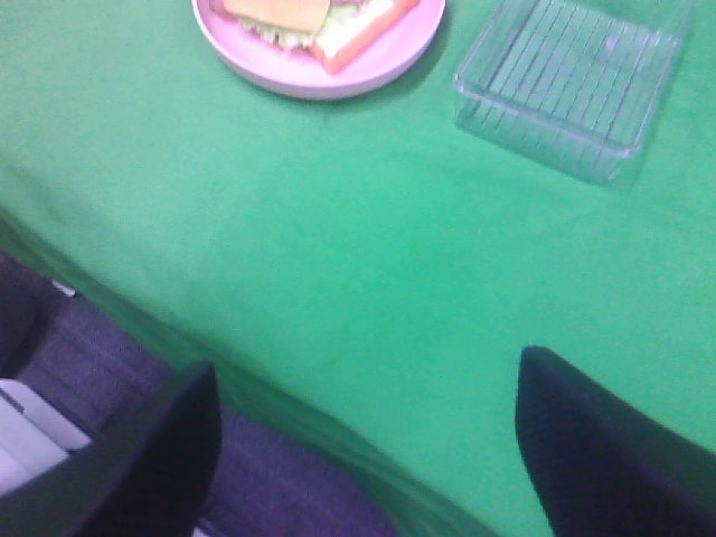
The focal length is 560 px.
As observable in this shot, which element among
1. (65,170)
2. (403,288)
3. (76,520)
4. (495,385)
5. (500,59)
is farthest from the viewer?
(500,59)

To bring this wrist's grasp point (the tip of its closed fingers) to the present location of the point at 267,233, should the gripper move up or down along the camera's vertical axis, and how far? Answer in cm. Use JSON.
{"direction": "up", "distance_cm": 4.1}

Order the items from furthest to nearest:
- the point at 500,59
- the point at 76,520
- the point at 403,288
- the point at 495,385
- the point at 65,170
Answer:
the point at 500,59 → the point at 65,170 → the point at 403,288 → the point at 495,385 → the point at 76,520

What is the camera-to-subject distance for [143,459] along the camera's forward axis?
0.083 meters

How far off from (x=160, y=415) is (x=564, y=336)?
0.313 metres

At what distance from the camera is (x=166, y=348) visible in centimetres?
41.3

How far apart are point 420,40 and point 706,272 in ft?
0.879

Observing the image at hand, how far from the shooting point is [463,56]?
458 millimetres

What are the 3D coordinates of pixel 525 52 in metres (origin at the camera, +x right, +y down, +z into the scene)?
(0.137, -0.160, 0.461)

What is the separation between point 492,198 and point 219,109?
21.9cm

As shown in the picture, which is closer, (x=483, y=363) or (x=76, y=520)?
(x=76, y=520)

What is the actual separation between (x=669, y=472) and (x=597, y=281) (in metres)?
0.325

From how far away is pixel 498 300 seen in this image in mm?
367

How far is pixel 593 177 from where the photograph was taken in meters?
0.404

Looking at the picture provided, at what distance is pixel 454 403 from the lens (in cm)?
33.7

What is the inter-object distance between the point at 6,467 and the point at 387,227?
1.246ft

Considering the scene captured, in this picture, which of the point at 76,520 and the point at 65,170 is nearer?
the point at 76,520

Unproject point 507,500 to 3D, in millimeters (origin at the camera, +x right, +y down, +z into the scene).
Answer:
(83, 140, 313)

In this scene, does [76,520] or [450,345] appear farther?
[450,345]

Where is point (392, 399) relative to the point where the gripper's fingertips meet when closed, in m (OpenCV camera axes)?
(0.021, 0.061, 0.217)

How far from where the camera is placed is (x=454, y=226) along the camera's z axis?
1.283 feet

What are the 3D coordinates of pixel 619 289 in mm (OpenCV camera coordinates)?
(173, 28, 372)

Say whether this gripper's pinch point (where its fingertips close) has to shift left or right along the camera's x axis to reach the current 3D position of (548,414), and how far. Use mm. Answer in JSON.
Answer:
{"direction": "right", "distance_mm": 35}

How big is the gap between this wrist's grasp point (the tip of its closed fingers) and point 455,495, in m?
0.228

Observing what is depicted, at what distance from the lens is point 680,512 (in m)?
0.064

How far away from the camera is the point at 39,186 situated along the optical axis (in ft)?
1.340

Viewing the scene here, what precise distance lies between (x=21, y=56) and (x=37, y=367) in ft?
2.411
